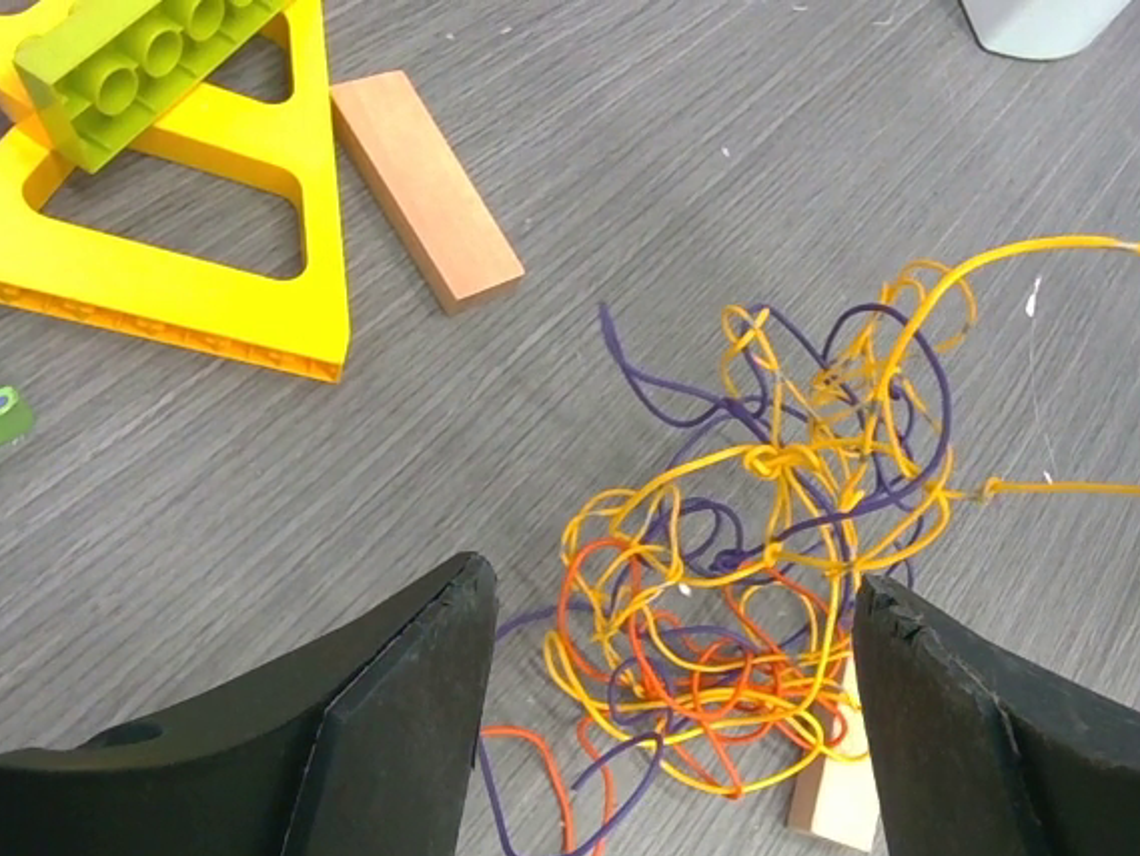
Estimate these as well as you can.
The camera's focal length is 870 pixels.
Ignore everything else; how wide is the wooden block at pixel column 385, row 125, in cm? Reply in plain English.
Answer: Side to side, the width of the wooden block at pixel column 385, row 125 is about 2.8cm.
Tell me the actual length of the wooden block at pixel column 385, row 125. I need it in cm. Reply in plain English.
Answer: Judging from the image, the wooden block at pixel column 385, row 125 is about 7.6cm long.
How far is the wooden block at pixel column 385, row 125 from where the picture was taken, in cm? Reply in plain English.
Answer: The wooden block at pixel column 385, row 125 is at a depth of 26.3cm.
